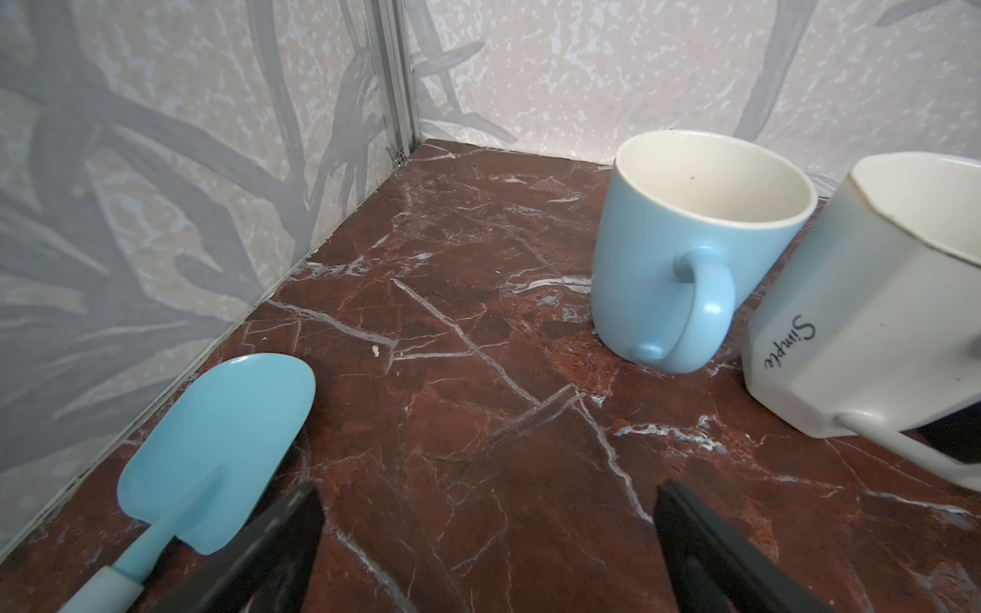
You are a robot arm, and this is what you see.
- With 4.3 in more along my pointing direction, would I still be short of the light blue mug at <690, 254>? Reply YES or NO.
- NO
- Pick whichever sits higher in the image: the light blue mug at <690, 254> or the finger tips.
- the light blue mug at <690, 254>
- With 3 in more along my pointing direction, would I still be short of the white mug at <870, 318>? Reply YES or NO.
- NO
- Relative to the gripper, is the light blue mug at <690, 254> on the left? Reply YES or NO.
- NO
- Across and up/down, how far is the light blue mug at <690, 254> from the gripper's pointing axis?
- 3.2 in to the right; 1.7 in up
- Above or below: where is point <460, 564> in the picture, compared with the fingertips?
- below
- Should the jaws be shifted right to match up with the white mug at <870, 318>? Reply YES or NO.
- YES
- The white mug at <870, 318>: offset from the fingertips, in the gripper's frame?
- 5.5 in to the right; 1.1 in up; 1.8 in forward
